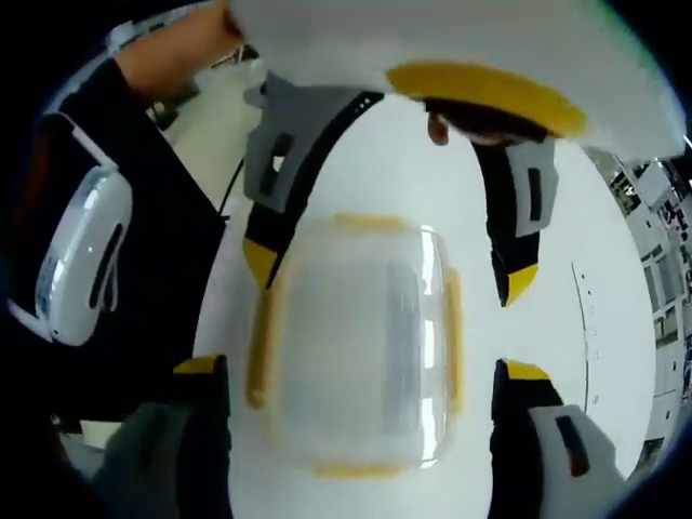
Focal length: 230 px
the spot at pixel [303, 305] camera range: 24 centimetres.
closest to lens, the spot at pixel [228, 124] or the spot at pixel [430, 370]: The spot at pixel [430, 370].
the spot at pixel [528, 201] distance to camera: 8 centimetres.
